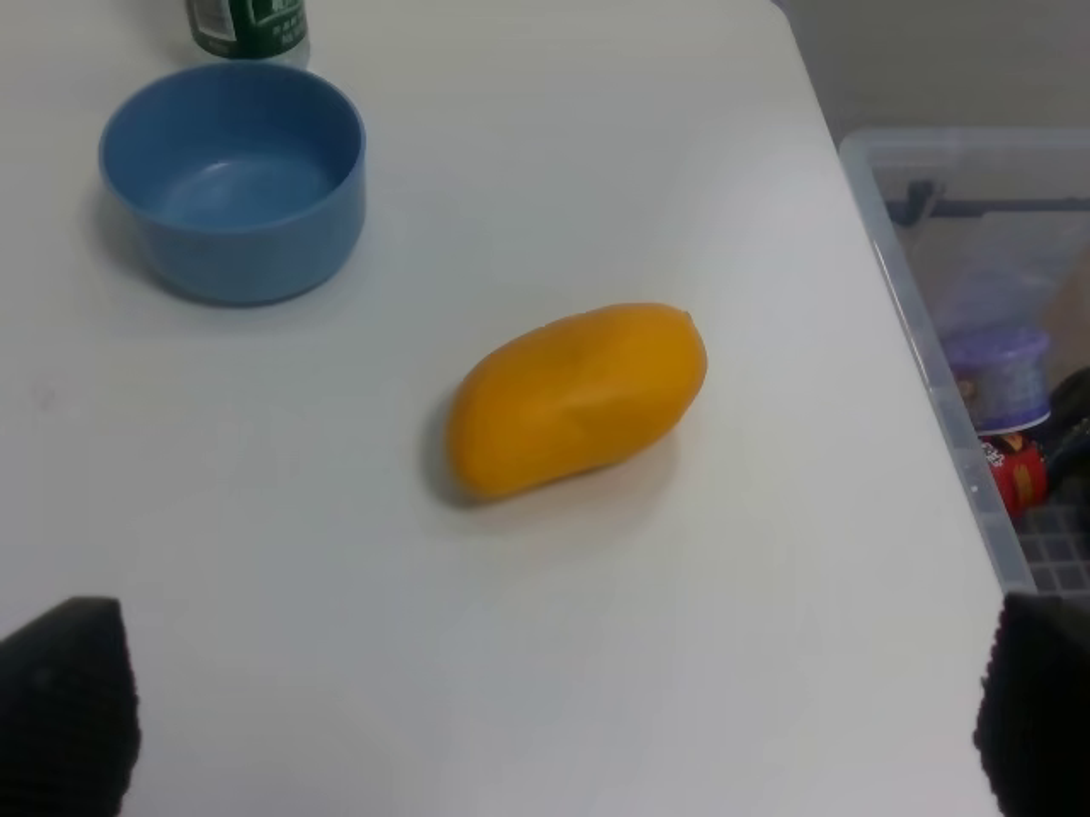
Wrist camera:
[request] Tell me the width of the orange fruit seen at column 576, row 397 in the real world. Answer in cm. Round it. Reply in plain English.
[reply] My estimate is 6 cm.
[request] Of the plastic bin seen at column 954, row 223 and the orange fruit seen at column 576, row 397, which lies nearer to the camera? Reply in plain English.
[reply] It's the orange fruit.
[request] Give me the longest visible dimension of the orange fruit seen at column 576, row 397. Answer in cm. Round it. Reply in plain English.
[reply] Around 11 cm long.
